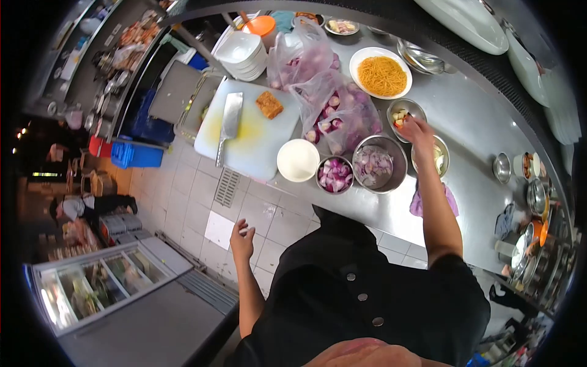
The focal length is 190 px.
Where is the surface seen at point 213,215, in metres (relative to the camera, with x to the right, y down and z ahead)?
(-0.873, 0.301, 1.714)

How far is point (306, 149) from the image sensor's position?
25.60 inches

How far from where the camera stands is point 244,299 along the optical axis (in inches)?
17.55

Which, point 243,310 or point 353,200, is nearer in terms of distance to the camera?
point 243,310

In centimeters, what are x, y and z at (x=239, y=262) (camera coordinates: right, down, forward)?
(-17.9, 22.3, 49.6)

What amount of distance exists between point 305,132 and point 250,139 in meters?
0.213

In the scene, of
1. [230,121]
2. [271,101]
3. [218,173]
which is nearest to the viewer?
[271,101]

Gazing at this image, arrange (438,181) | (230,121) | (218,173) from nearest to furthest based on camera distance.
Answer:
(438,181), (230,121), (218,173)

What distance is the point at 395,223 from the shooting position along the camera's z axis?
77.7 cm

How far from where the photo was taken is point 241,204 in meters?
1.670

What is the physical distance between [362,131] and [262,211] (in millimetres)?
1264

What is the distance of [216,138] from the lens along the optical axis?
674 millimetres

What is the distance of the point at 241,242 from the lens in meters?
0.521

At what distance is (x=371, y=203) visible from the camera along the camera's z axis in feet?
2.121

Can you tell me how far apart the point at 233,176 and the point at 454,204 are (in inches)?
66.65

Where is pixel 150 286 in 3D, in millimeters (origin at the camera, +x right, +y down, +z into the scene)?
(-1261, 841, 1011)

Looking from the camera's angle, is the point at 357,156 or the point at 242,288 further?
the point at 357,156

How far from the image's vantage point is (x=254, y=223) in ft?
5.453

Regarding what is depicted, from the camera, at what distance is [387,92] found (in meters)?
0.590

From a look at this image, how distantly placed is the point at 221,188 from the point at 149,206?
1258 millimetres

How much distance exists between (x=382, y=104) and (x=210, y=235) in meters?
1.839

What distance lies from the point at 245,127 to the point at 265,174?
19.9 centimetres
